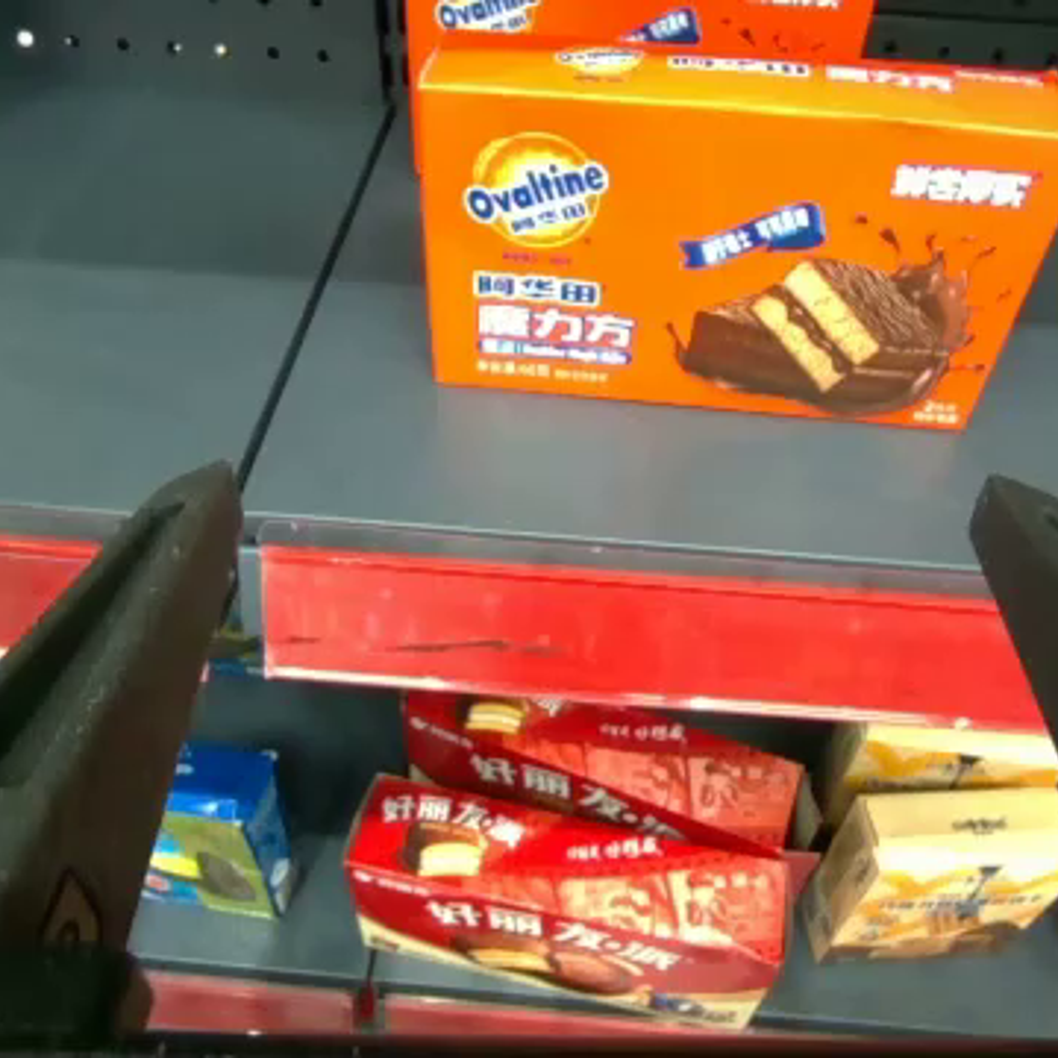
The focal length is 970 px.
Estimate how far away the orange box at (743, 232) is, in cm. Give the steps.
Actual size ~ 16.8 cm
Edge pixels: (424, 209), (1045, 254)
Size in pixels = sqrt((1045 - 424)**2 + (254 - 209)**2) = 623 px
Depth = focal length * actual size / size in pixels = 970 * 16.8 / 623 = 26.2 cm
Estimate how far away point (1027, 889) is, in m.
0.52
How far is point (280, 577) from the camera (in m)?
0.27
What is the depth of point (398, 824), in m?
0.48
